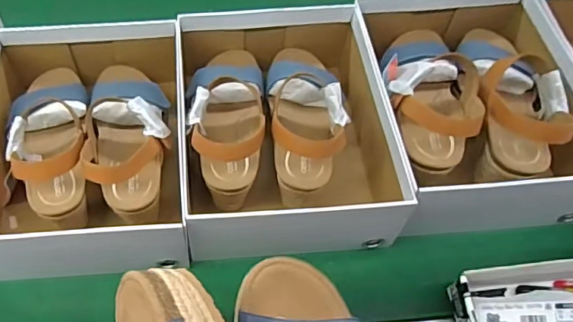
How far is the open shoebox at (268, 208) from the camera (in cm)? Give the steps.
Opposite edges: (297, 7), (296, 255)
True size ≈ 30.5 cm
Apparent size = sqrt((297 - 296)^2 + (255 - 7)^2) = 248 px
Focal length ≈ 500 px
Distance from the camera = focal length * true size / apparent size = 500 * 30.5 / 248 = 61.5 cm
